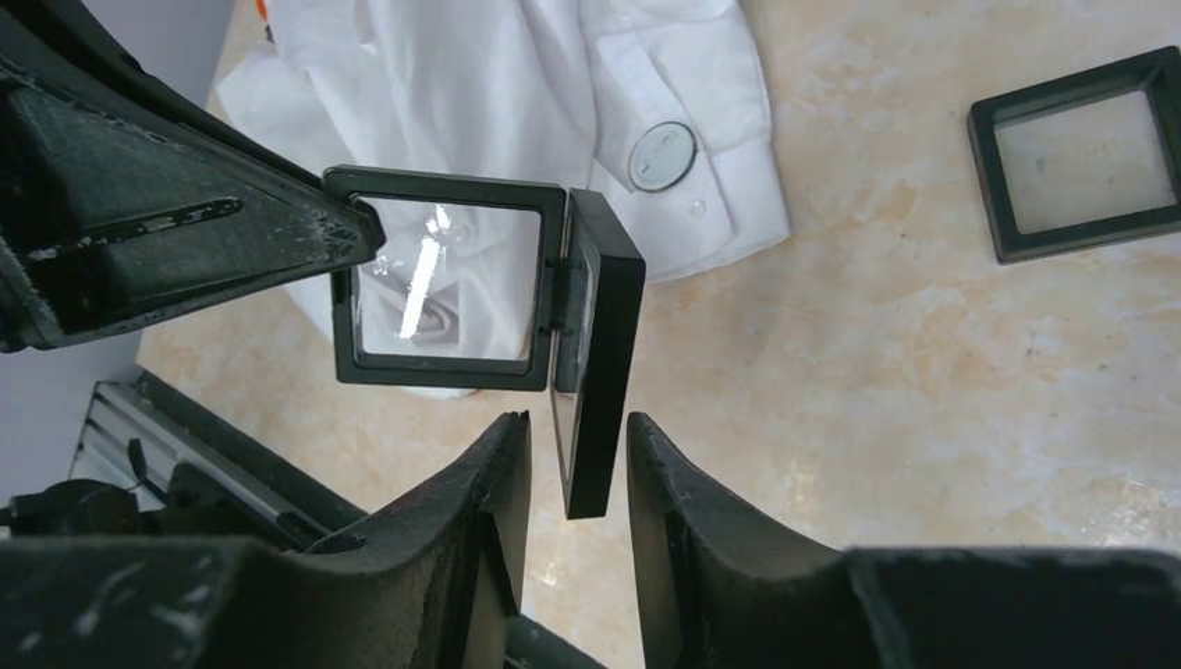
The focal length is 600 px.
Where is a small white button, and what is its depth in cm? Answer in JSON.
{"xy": [662, 154], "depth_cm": 34.5}
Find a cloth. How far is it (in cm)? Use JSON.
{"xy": [506, 89], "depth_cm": 34.4}
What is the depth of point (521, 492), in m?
0.122
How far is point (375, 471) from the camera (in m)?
0.438
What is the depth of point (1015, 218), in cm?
26.2
